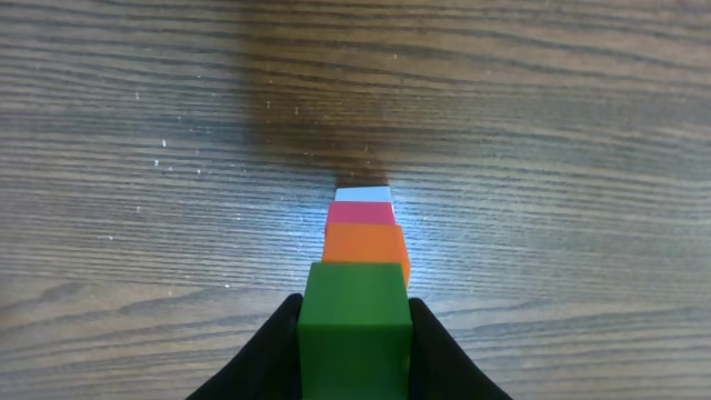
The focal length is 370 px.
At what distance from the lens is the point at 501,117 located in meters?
0.164

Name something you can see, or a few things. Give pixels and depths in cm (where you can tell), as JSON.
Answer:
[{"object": "white cube", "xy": [363, 195]}, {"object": "green cube", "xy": [354, 340], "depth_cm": 7.8}, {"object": "orange cube", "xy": [367, 241], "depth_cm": 11.2}]

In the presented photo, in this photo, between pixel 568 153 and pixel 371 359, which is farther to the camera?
pixel 568 153

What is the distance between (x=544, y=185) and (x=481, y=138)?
40 millimetres

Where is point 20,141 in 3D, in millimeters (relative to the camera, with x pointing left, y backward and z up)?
(156, -169, 29)

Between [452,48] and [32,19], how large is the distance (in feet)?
0.580

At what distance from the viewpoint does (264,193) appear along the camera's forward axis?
0.177 meters

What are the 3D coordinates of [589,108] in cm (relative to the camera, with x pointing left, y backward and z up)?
(-10.6, -16.2, 4.3)

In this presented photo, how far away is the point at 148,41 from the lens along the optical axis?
0.506ft

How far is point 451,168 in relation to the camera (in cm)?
17.2

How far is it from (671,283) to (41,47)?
0.325m

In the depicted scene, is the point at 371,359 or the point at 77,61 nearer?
the point at 371,359

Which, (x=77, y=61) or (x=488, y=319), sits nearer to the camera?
(x=77, y=61)

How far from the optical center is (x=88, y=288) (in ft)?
0.646

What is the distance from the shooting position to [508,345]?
0.207 meters

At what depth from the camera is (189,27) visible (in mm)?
152

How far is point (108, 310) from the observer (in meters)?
0.202

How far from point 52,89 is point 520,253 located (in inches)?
9.25
